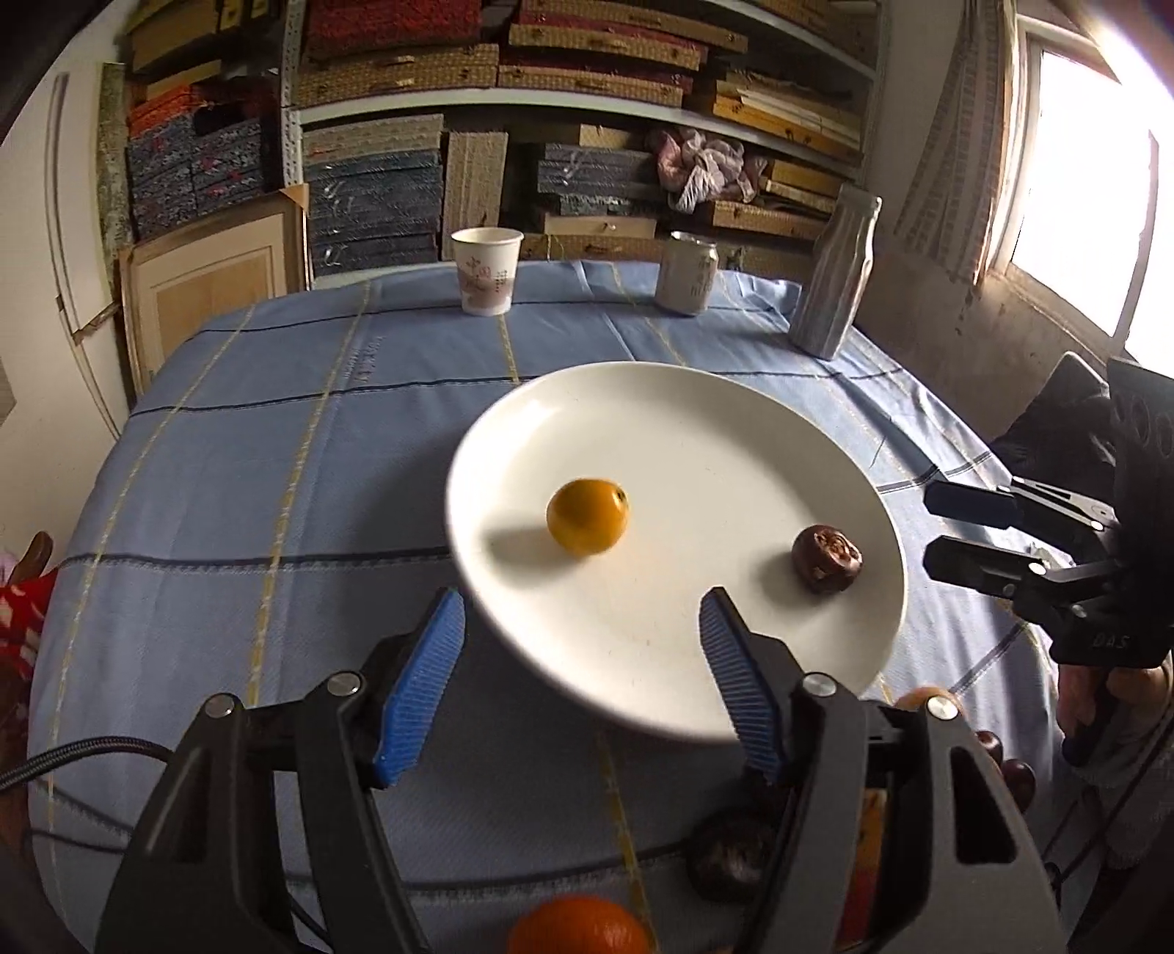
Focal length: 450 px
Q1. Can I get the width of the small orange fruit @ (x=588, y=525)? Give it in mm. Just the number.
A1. 39

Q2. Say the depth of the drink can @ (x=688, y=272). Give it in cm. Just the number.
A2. 45.4

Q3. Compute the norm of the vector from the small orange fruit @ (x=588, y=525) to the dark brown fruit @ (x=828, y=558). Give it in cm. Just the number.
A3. 12.8

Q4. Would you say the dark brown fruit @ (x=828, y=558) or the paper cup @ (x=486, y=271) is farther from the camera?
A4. paper cup

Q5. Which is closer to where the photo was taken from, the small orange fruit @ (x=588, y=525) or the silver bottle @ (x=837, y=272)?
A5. small orange fruit

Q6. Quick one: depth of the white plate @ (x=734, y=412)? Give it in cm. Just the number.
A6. 31.2

